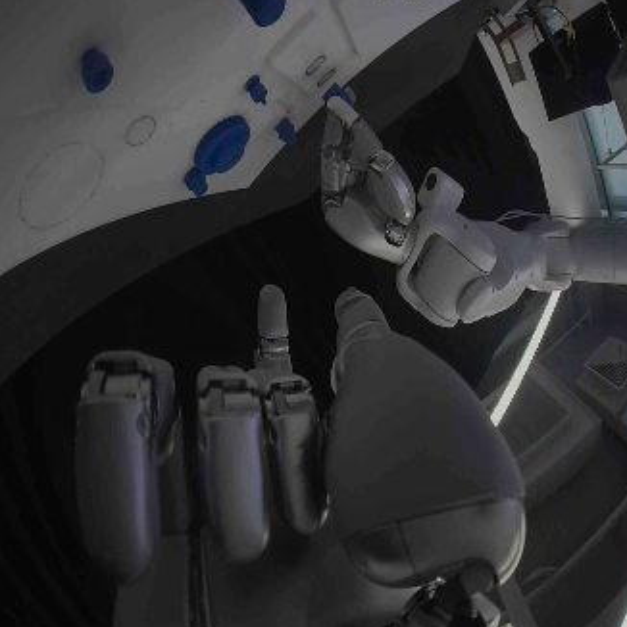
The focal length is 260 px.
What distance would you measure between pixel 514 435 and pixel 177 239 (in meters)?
2.571

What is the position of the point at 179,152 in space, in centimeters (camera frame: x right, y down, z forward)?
(-12.2, -11.8, 20.4)

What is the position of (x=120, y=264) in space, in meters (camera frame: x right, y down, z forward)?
(-0.239, -0.053, 0.271)

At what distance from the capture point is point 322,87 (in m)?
0.269

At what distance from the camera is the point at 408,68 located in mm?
371

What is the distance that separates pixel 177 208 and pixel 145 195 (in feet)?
0.274

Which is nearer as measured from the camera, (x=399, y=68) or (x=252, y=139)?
(x=252, y=139)

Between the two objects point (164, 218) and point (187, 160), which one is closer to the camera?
point (187, 160)

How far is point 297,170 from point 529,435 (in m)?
2.429

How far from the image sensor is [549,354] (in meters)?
1.814

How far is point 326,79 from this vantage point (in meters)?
0.252

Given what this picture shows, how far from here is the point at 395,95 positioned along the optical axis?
47.1cm

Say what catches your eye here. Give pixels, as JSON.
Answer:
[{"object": "task board", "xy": [31, 152]}]

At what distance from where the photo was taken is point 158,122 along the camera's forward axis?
15.5cm

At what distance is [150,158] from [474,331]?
4.361ft

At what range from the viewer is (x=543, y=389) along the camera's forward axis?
1.717m

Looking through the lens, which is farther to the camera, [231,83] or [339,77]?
[339,77]

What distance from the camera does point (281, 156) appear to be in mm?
404
